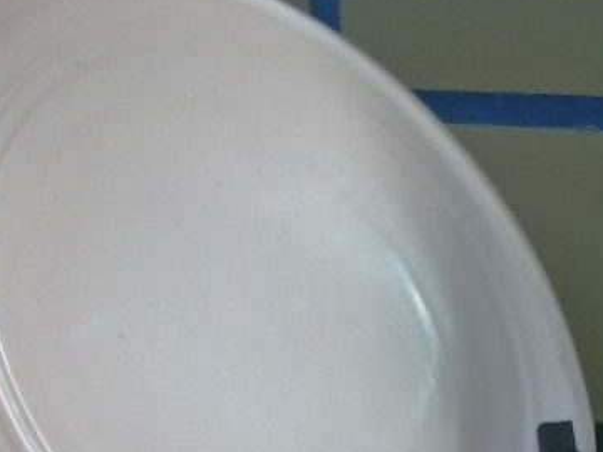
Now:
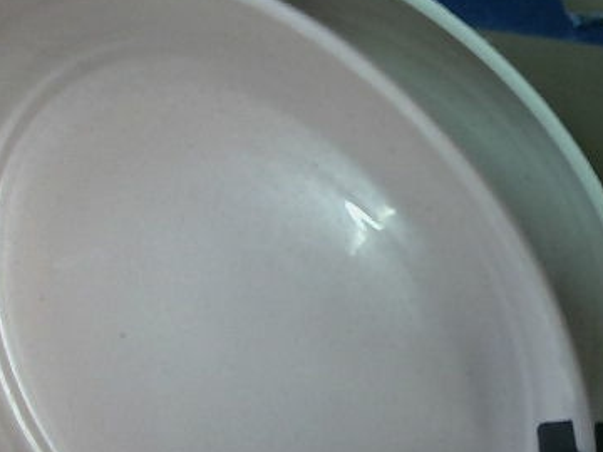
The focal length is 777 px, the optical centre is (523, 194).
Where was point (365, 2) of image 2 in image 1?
out of view
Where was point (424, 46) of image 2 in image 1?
out of view
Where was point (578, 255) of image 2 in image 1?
out of view
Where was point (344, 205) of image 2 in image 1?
out of view
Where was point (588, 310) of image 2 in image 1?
out of view
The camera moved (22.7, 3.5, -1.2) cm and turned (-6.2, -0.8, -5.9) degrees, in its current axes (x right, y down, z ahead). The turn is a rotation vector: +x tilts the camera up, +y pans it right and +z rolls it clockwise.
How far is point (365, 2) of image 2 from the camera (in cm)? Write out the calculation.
In image 1: out of view, so can't triangulate
Depth ≈ 17.8 cm
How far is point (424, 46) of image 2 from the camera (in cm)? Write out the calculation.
In image 1: out of view, so can't triangulate
Depth ≈ 17.8 cm
